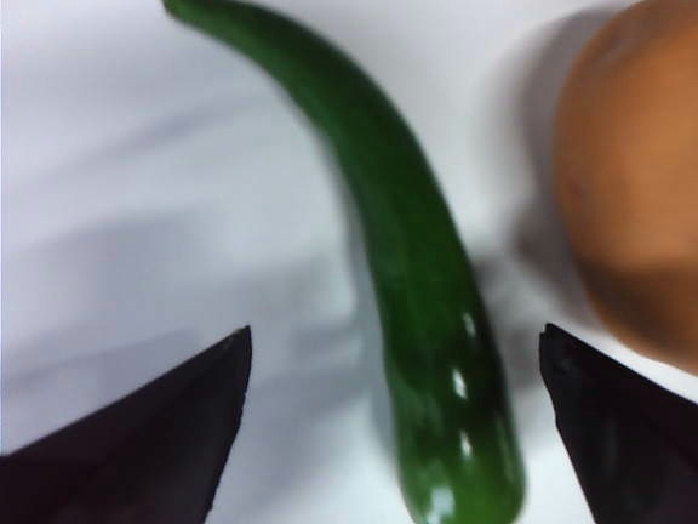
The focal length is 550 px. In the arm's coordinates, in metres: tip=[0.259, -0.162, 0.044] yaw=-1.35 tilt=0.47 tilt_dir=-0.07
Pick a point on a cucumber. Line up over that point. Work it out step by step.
Cucumber: pixel (412, 294)
Going straight down, the gripper lands at: (396, 344)
Gap right in the picture ≈ 0.003 m
Gap up in the picture ≈ 0.012 m
Picture right, in the arm's axes = (cos(yaw), sin(yaw)) = (cos(-1.35), sin(-1.35)) = (0.219, -0.976)
Picture up, in the arm's axes = (-sin(yaw), cos(yaw)) = (0.976, 0.219)
Move = gap right × picture right + gap up × picture up = 0.003 × (0.219, -0.976) + 0.012 × (0.976, 0.219) = (0.012, 0.000) m
New position = tip + move = (0.259, -0.162) + (0.012, 0.000) = (0.271, -0.162) m
Length of the move = √(0.012² + 0.000²) = 0.012 m
Already lined up (within 0.02 m)? 0.012 < 0.02, so yes
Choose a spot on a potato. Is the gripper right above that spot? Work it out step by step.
Potato: pixel (673, 178)
Going straight down, the gripper lands at: (396, 344)
Gap right in the picture ≈ 0.052 m
Gap up in the picture ≈ 0.035 m
Picture right, in the arm's axes = (cos(yaw), sin(yaw)) = (cos(-1.35), sin(-1.35)) = (0.219, -0.976)
Picture up, in the arm's axes = (-sin(yaw), cos(yaw)) = (0.976, 0.219)
Move = gap right × picture right + gap up × picture up = 0.052 × (0.219, -0.976) + 0.035 × (0.976, 0.219) = (0.046, -0.043) m
New position = tip + move = (0.259, -0.162) + (0.046, -0.043) = (0.305, -0.205) m
Length of the move = √(0.046² + (-0.043)²) = 0.063 m
Lined up (within 0.02 m)? 0.063 ≥ 0.02, so no
